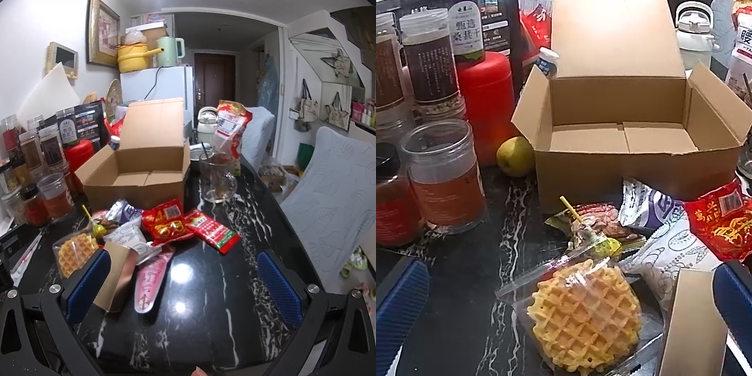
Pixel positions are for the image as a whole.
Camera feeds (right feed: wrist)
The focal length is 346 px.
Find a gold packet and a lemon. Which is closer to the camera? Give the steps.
Gold packet: at (690, 344), depth ≈ 20.3 cm
Lemon: at (515, 157), depth ≈ 44.7 cm
Depths: 20.3 < 44.7
Closer to the camera: gold packet
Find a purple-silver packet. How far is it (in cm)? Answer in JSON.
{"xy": [645, 210], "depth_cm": 32.7}
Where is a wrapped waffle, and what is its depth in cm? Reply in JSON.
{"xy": [583, 316], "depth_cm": 24.4}
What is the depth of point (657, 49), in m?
0.571
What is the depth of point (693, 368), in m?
0.192
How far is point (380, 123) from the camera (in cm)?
35.2
